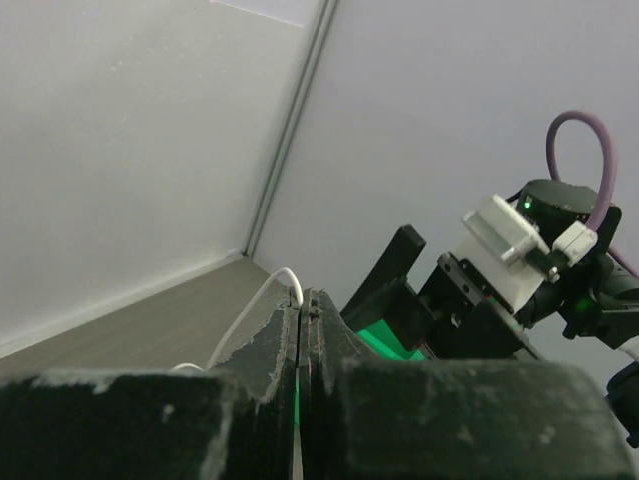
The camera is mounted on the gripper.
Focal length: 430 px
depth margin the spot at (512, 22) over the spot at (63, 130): 14.8 cm
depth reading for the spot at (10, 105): 52.9 cm
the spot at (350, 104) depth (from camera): 94.5 cm
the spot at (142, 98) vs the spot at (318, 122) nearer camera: the spot at (142, 98)
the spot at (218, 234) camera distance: 104.8 cm
